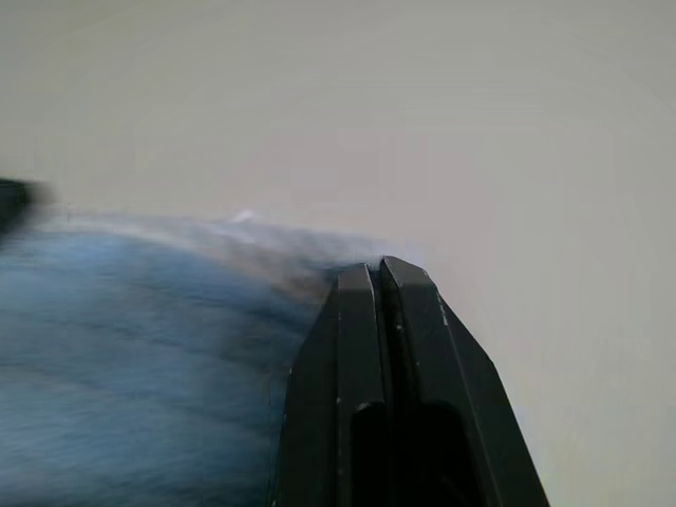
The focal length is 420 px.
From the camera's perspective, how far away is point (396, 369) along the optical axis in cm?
6.6

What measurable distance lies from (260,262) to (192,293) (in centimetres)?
1.7

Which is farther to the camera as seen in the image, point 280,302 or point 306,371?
point 280,302

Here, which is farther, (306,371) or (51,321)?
(51,321)

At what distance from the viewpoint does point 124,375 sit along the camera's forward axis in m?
0.082

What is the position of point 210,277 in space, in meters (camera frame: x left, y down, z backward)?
(0.027, 0.005, -0.094)

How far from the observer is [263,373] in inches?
3.40

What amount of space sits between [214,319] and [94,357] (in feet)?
0.081

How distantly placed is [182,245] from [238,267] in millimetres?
15

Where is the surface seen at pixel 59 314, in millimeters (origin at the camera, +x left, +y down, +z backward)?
(59, 13, -90)

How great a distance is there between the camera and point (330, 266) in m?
0.101

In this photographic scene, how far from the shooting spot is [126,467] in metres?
0.072

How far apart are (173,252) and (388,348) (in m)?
0.055

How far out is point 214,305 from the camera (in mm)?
91

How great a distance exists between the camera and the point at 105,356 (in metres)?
0.083

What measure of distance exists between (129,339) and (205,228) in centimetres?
3.3

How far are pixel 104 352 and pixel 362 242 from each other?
6.6cm

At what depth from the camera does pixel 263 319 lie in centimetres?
9.2

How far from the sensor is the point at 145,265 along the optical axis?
0.305 ft

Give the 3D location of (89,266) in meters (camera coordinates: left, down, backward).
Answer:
(0.056, 0.003, -0.095)
